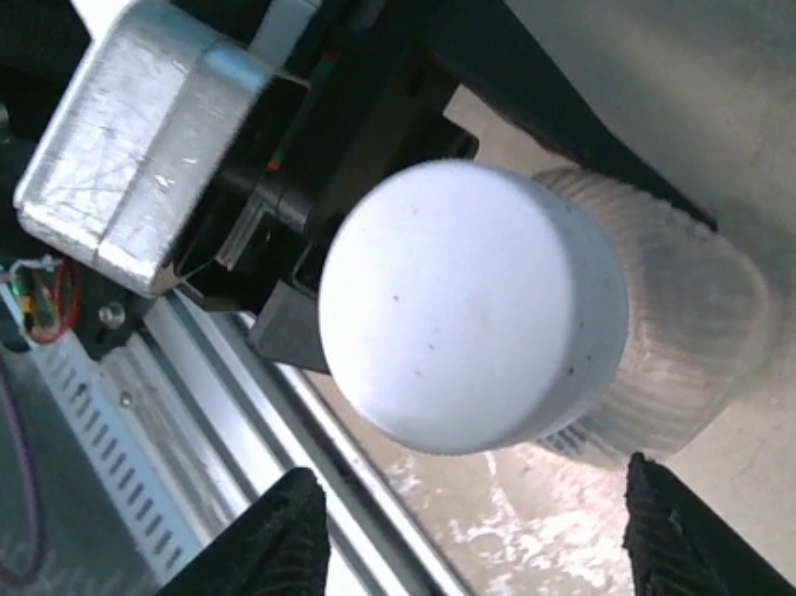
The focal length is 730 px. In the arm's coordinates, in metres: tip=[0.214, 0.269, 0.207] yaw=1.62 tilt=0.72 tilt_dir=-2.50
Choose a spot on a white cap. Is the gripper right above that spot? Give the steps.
White cap: pixel (474, 313)
Where the gripper would land: (627, 427)
Error right in the picture ≈ 0.000 m
Error up in the picture ≈ 0.025 m
Picture right, in the arm's axes = (cos(yaw), sin(yaw)) = (cos(1.62), sin(1.62)) = (-0.049, 0.999)
Picture up, in the arm's axes = (-sin(yaw), cos(yaw)) = (-0.999, -0.049)
Move = error right · picture right + error up · picture up = 0.000 · (-0.049, 0.999) + 0.025 · (-0.999, -0.049) = (-0.025, -0.001) m
Goal = tip + move = (0.214, 0.269) + (-0.025, -0.001) = (0.189, 0.268) m
Distance to move = √((-0.025)² + (-0.001)²) = 0.025 m
Lined up (within 0.02 m)? 0.025 ≥ 0.02, so no
